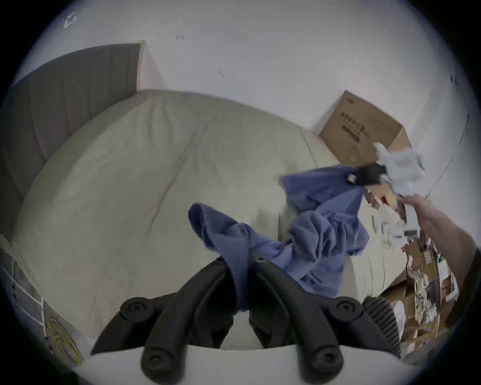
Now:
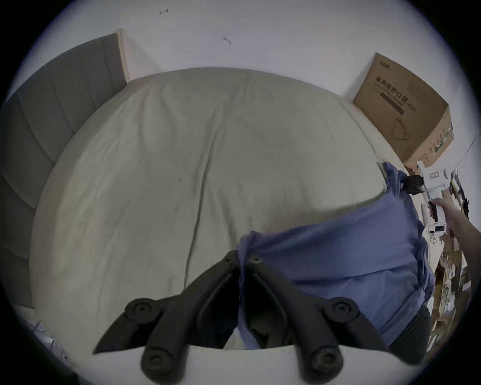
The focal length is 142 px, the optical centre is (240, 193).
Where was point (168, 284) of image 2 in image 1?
[152, 200]
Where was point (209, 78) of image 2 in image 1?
[201, 103]
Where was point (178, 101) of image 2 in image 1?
[177, 116]
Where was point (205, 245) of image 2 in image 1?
[179, 185]
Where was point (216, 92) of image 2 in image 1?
[203, 114]
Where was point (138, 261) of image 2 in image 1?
[138, 188]
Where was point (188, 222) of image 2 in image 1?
[172, 174]
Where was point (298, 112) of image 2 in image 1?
[257, 135]
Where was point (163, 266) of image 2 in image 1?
[153, 191]
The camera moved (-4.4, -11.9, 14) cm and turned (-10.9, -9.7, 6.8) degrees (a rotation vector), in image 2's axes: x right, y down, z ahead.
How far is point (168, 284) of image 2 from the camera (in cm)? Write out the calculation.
Match in image 1: (152, 200)
Lens distortion: too large to triangulate
Estimated depth ≈ 12.5 cm
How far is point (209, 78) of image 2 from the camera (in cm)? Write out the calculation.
Match in image 1: (201, 103)
Lens distortion: too large to triangulate
Estimated depth ≈ 43.5 cm
